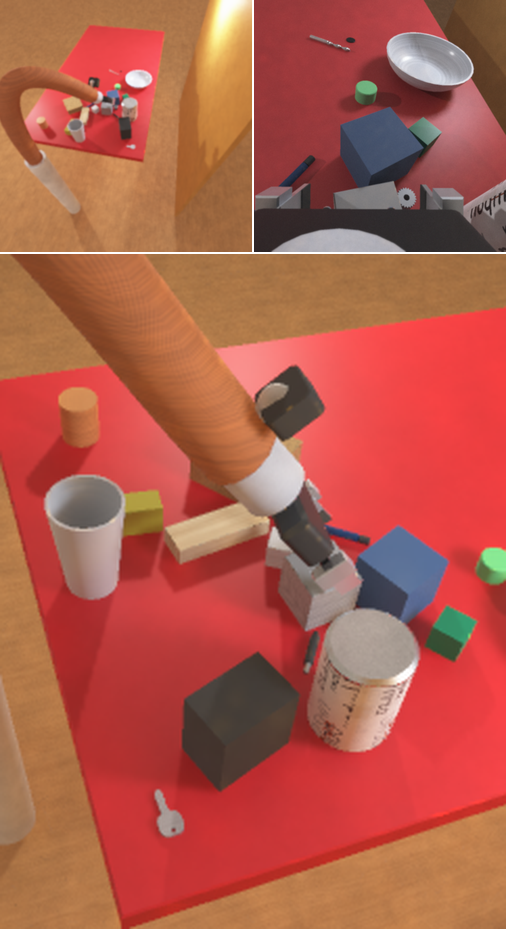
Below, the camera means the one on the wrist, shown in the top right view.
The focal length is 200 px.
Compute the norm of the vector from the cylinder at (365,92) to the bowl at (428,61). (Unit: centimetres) 17.9cm
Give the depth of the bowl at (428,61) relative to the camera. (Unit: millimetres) 394mm
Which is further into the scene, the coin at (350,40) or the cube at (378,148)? The coin
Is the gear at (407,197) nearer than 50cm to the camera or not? Yes
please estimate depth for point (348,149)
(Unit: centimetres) 20.3cm
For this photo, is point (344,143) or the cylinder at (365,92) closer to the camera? Point (344,143)
